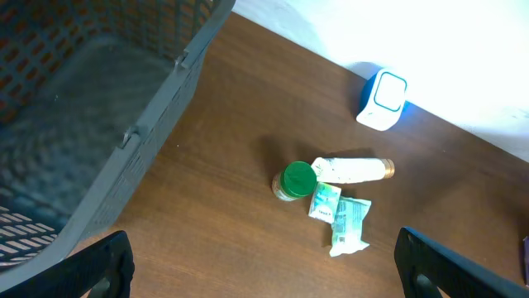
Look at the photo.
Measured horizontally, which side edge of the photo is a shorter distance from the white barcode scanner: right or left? right
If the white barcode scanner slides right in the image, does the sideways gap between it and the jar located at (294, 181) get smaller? no
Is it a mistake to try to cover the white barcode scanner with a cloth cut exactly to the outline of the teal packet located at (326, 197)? yes
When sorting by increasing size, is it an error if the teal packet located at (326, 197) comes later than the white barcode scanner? yes
